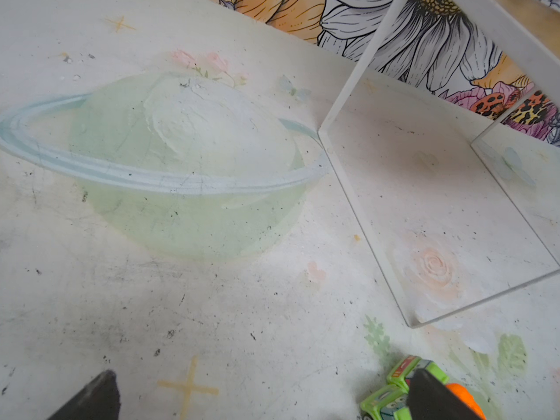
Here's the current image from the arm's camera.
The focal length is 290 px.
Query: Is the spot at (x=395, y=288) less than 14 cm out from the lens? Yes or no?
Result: no
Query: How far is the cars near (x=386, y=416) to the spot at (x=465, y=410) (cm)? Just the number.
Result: 11.7
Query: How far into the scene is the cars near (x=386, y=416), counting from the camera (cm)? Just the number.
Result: 17.0
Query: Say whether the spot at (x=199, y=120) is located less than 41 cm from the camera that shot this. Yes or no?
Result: yes
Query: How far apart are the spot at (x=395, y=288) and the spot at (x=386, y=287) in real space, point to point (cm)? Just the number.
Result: 1.0
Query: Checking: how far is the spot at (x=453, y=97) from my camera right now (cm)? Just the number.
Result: 56.1
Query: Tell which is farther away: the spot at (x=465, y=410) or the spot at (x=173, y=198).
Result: spot at (x=173, y=198)
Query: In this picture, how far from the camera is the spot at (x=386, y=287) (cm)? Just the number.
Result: 25.3
